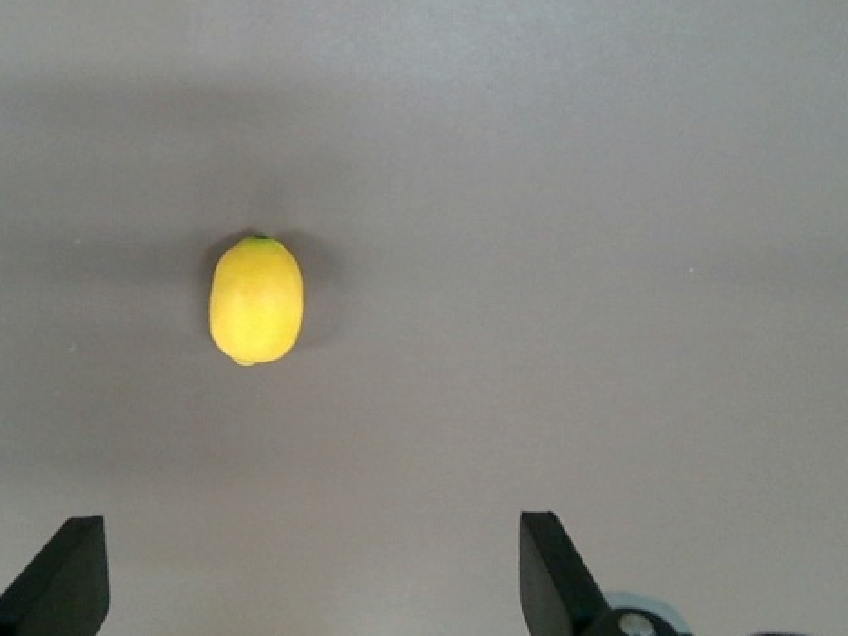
gripper tip distance to the yellow lemon (millimetres):
293
